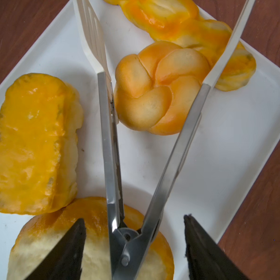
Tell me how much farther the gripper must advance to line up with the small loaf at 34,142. 0.045 meters
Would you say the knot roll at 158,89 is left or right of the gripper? right
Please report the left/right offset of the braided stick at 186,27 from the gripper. right: 0.048 meters
